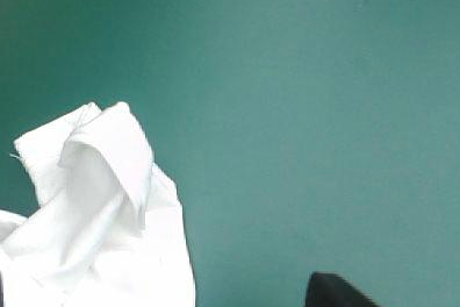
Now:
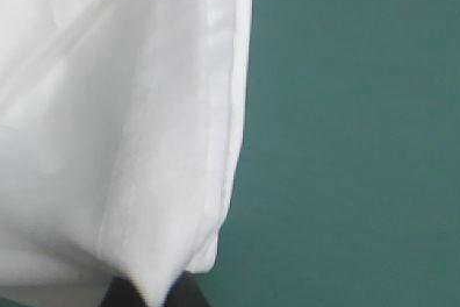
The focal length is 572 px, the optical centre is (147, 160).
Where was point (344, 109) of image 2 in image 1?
out of view
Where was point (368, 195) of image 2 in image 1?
out of view
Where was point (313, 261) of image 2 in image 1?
out of view
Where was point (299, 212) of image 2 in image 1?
out of view
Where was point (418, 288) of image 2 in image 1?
out of view
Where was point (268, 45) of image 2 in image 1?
out of view
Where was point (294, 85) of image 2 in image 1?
out of view
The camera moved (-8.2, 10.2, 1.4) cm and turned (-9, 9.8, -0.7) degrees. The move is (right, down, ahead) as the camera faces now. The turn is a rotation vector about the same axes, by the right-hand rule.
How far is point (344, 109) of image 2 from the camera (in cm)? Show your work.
Same point in image 1: out of view, so can't triangulate
Estimated depth ≈ 30.7 cm
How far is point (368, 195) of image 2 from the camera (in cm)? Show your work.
Same point in image 1: out of view, so can't triangulate
Estimated depth ≈ 30.6 cm
